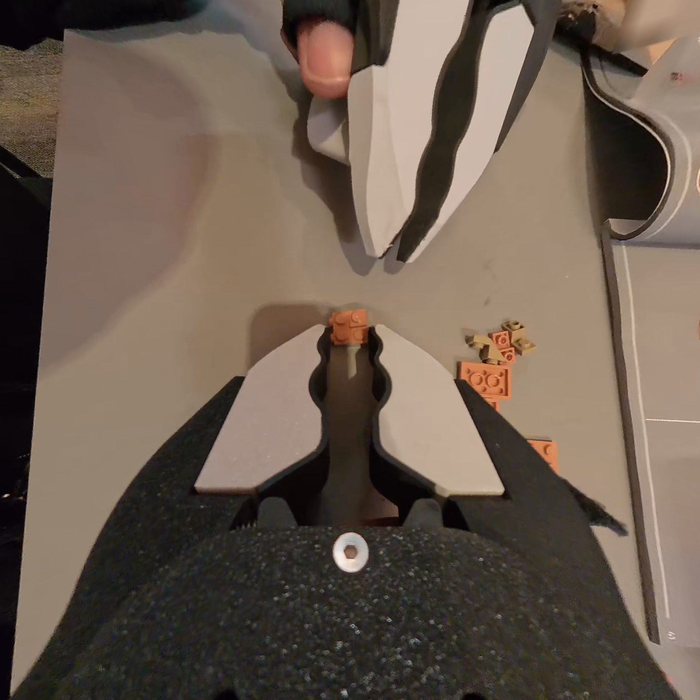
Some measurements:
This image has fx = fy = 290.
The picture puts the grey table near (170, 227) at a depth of 15.6 centimeters.
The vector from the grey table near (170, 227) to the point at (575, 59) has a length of 25.8 centimeters.
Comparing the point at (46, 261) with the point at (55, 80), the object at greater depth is the point at (55, 80).
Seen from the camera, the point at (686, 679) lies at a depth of 12.3 centimeters.
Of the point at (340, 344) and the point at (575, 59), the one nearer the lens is the point at (340, 344).
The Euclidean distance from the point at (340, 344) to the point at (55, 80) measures 180.3 centimeters.
